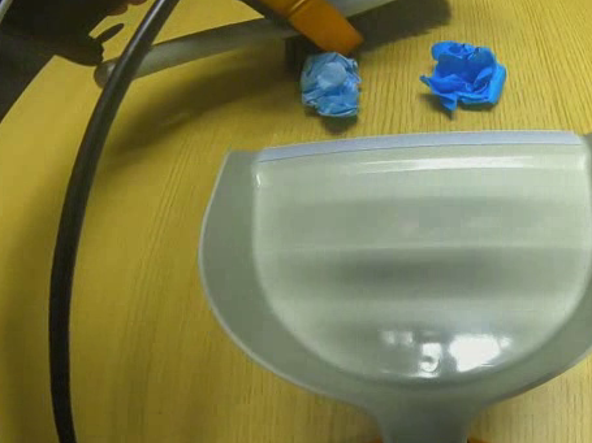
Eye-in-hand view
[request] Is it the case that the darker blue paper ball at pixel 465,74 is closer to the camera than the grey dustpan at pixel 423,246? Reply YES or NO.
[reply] NO.
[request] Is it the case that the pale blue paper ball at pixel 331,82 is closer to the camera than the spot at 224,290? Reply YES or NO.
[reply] NO.
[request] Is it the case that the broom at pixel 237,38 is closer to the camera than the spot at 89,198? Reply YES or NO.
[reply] YES.
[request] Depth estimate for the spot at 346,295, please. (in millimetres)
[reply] About 170 mm.
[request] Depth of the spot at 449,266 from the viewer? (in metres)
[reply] That's 0.158 m.
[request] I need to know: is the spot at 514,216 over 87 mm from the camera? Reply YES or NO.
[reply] YES.
